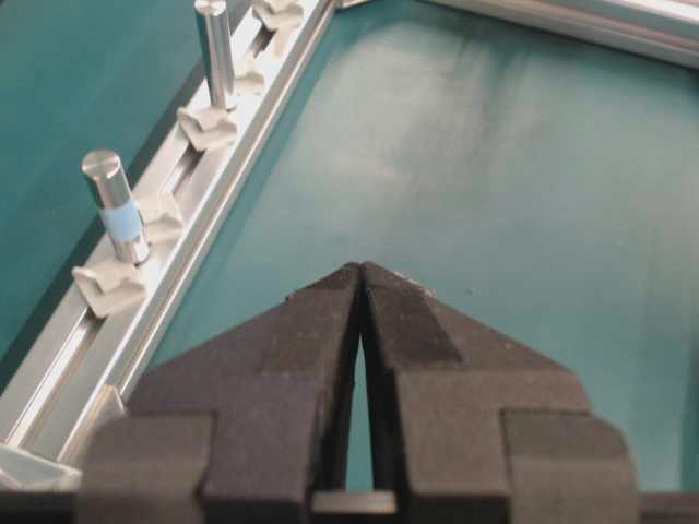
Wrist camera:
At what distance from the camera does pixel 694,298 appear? I'd say 29.4 cm.
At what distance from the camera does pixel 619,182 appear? I'd say 32.5 cm.
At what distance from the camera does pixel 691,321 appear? I'd say 28.8 cm.
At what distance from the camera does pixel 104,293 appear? I'd say 24.5 cm.
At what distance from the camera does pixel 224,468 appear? I'd say 6.7 cm.
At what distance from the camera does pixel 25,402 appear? I'd say 22.8 cm.
